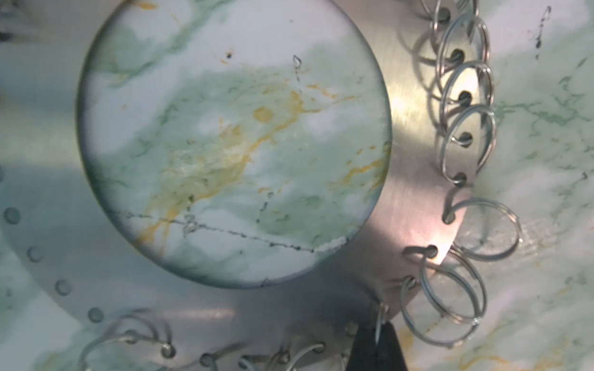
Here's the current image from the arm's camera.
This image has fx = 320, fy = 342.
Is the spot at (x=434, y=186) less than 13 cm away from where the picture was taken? Yes.
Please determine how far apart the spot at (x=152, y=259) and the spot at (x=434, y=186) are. 8.7 cm
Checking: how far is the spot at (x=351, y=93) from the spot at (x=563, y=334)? 10.7 cm
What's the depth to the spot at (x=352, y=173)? The depth is 9.5 cm.
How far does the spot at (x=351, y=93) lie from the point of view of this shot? I'd estimate 9.1 cm.
